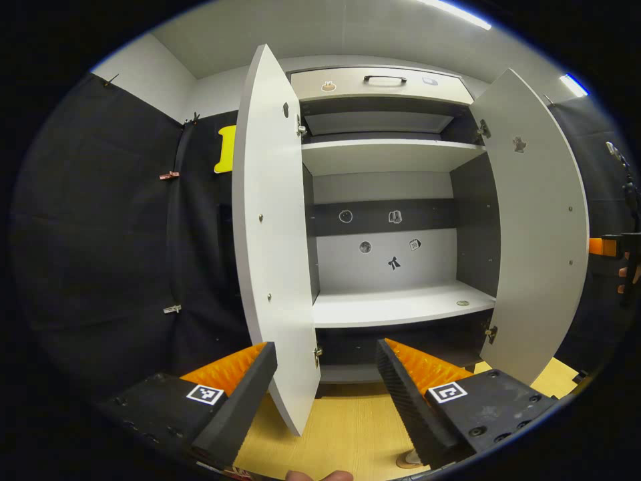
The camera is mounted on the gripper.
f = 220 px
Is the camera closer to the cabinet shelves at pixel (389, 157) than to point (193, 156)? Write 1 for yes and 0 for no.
1
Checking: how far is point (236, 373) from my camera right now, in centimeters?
Roughly 9.6 centimeters
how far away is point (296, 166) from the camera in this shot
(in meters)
Roughly 0.428 meters
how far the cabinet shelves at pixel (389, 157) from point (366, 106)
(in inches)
Roughly 7.4 inches
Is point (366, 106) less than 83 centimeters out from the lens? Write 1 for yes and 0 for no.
1
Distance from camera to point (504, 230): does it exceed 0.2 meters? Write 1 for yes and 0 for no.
1
